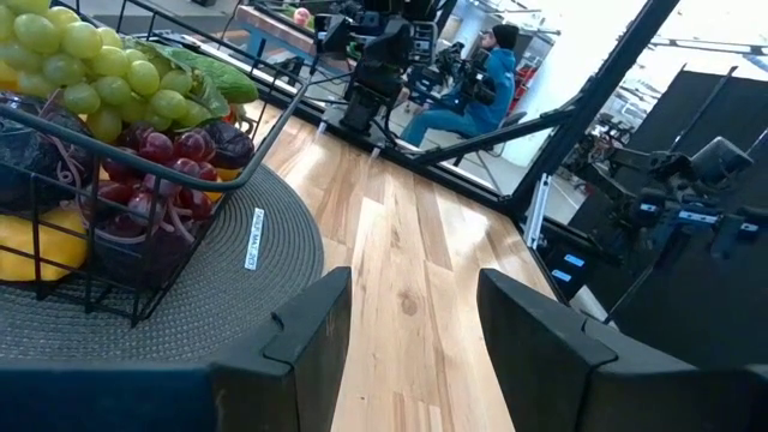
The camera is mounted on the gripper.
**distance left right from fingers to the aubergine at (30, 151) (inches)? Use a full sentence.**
The sideways correction needed to align the end effector with the aubergine at (30, 151) is 7.2 inches left.

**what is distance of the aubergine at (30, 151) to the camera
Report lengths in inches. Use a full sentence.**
The camera sees the aubergine at (30, 151) at a depth of 7.3 inches.

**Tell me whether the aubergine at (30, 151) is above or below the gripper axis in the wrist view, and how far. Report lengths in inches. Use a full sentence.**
The gripper's vertical error to the aubergine at (30, 151), expressed in its own frame, is 0.9 inches up.

